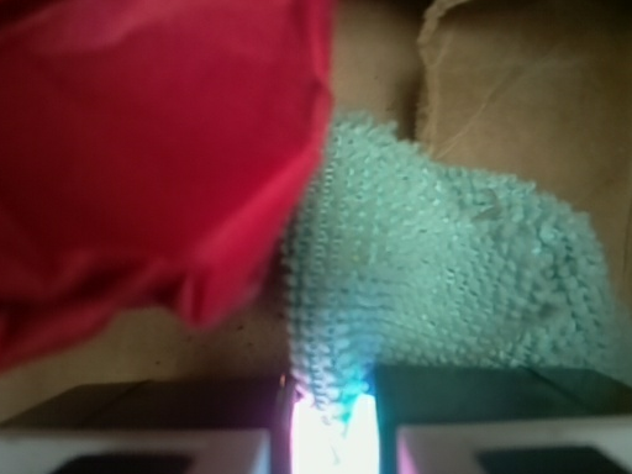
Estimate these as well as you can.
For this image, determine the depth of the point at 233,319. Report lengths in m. Approximately 0.069 m.
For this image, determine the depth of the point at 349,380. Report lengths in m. Approximately 0.067 m.
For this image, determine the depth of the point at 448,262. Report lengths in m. Approximately 0.070 m.
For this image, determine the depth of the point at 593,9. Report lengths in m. Approximately 0.079 m.
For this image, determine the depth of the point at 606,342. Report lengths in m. Approximately 0.073 m.
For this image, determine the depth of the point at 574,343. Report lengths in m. Approximately 0.070 m.
